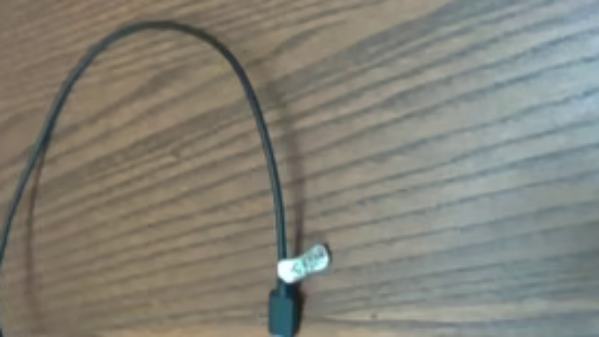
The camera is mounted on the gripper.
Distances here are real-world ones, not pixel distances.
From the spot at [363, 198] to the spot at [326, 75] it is 5.3 centimetres.
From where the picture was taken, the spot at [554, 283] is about 25.2 centimetres away.
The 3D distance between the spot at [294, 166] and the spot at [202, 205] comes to 5.2 centimetres.
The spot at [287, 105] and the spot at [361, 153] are 4.0 centimetres apart.
